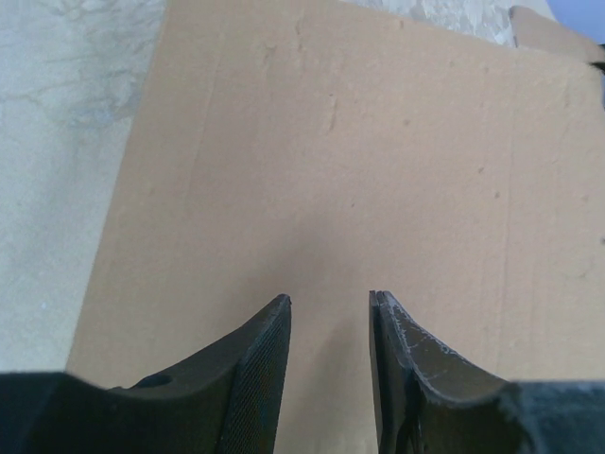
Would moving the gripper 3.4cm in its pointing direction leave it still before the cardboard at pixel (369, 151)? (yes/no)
yes
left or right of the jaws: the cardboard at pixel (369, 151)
right
